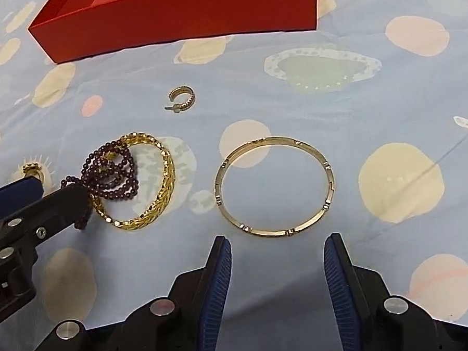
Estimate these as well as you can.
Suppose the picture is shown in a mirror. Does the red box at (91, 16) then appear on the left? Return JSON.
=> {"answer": "no"}
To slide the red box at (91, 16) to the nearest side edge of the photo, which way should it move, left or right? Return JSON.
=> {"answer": "left"}
